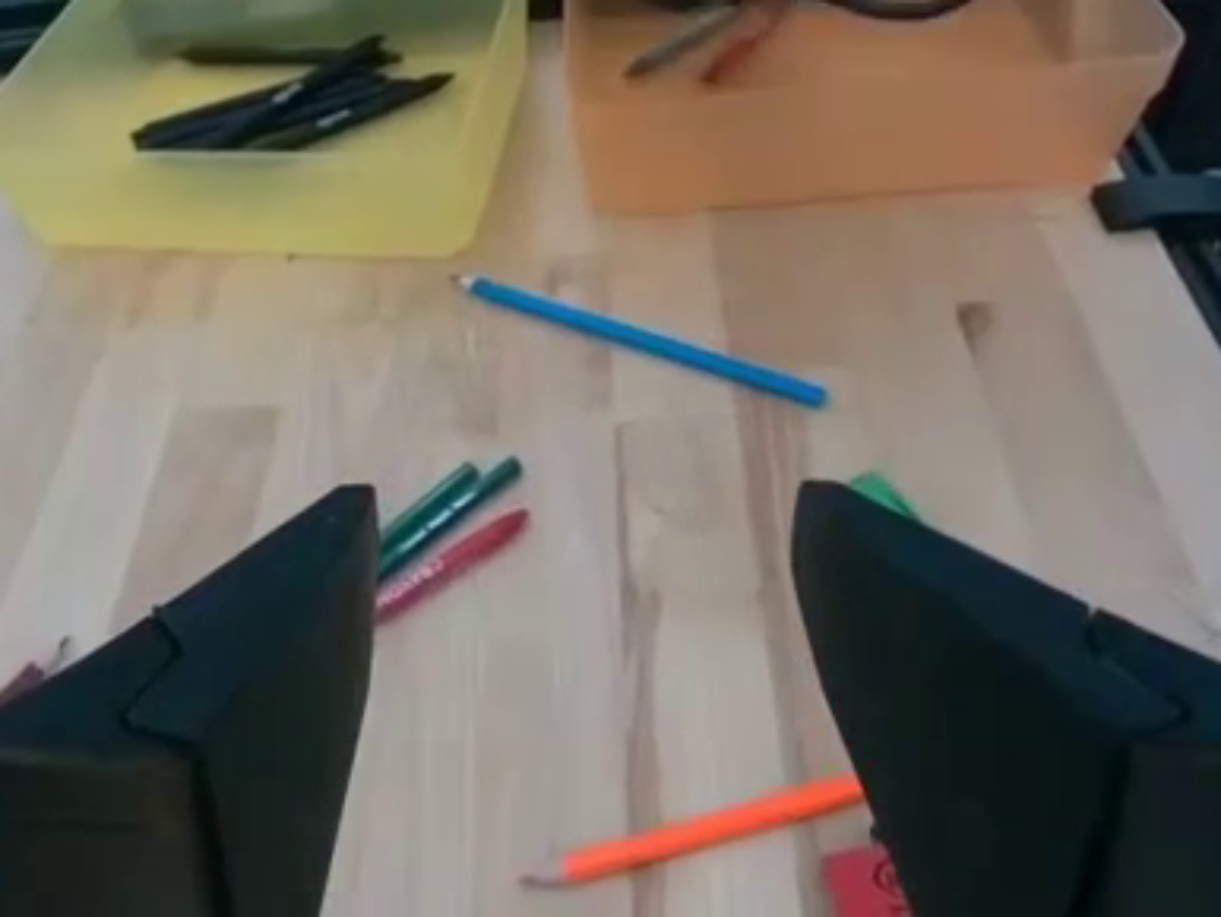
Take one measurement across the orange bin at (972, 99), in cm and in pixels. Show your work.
Physical span ≈ 28.0 cm
Edges: (566, 64), (1175, 24)
Span in the image = √((1175 − 566)² + (64 − 24)²) = 610 px
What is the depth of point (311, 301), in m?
0.476
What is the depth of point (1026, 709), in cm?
6.8
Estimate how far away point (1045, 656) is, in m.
0.067
